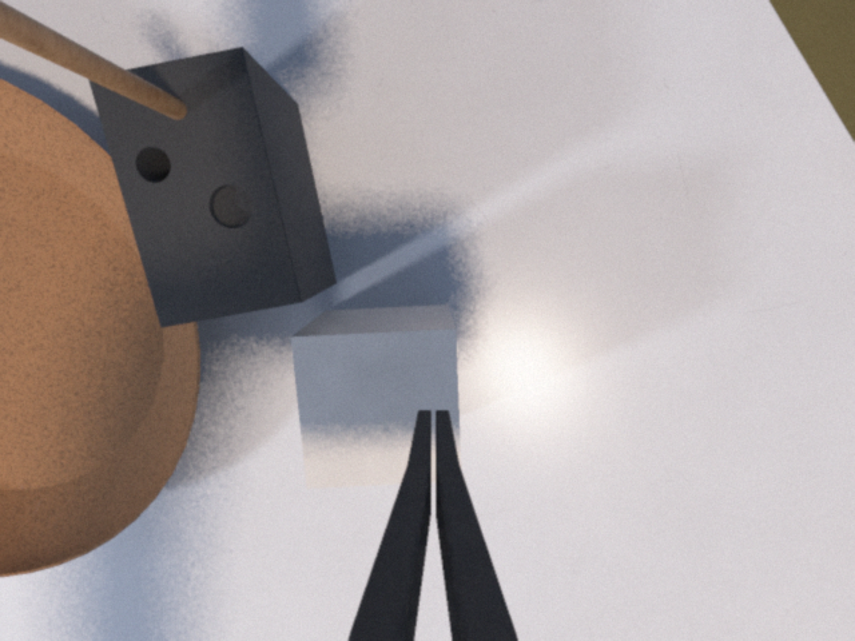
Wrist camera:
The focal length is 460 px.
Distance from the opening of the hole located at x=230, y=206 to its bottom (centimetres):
0.3
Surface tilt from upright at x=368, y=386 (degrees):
90
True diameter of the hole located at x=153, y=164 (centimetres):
1.1
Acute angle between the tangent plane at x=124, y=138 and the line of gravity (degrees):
90
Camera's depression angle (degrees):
80
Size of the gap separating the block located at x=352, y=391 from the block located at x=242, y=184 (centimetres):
1.2
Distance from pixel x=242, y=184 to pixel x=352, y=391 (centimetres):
7.9
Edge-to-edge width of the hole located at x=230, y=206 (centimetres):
1.4
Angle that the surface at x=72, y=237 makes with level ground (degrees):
0
